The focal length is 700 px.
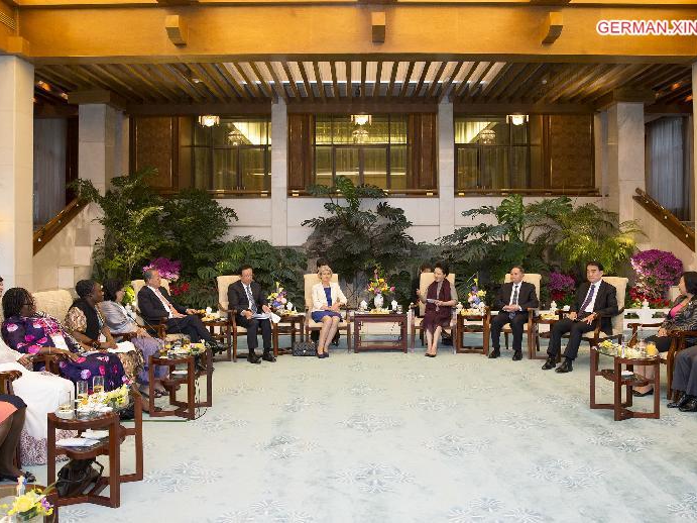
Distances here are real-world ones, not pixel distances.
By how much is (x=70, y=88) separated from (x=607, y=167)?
1077 cm

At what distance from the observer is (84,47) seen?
9.55 metres

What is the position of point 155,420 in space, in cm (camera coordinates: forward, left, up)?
(616, 168, -139)

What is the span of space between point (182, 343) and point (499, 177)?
9785 mm

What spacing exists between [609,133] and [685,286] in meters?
7.57

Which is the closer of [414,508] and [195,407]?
[414,508]

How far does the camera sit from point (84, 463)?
14.2 feet

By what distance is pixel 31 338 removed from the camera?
18.8 feet

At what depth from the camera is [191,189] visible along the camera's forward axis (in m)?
13.6

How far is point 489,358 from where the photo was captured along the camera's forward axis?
9561 millimetres

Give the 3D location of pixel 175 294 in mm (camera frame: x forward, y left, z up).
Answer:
(12690, 3125, -591)

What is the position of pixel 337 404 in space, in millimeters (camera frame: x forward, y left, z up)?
(6749, 106, -1379)

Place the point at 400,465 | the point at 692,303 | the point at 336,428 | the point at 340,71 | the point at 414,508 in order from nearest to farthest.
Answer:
1. the point at 414,508
2. the point at 400,465
3. the point at 336,428
4. the point at 692,303
5. the point at 340,71

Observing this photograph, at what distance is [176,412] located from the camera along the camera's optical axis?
244 inches

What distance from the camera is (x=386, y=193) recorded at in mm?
14240

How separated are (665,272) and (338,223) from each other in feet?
19.6

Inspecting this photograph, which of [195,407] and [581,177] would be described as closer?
[195,407]

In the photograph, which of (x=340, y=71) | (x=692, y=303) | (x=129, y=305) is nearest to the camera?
(x=692, y=303)

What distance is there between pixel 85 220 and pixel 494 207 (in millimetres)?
7880

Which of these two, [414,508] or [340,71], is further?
[340,71]

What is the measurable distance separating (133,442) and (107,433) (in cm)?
78

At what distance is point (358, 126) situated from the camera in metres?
14.9

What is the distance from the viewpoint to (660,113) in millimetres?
14867
